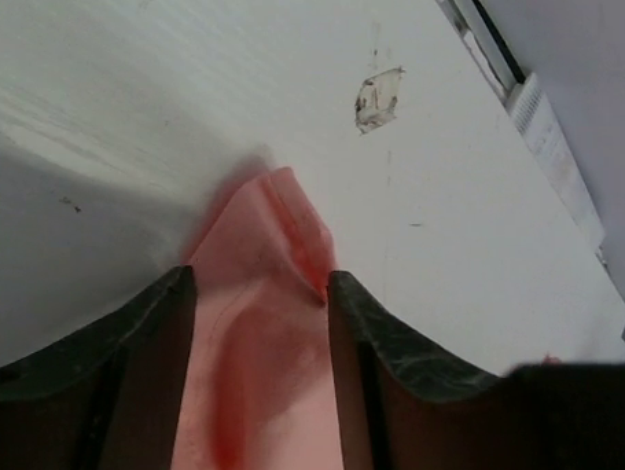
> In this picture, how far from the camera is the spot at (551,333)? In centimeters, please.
48.5 centimeters
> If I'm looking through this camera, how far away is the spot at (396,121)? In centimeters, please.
21.9 centimeters
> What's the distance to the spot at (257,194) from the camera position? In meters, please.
0.160 meters
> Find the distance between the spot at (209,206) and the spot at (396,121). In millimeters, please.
96 millimeters
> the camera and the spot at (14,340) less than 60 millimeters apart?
no
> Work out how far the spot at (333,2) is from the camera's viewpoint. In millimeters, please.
175 millimeters
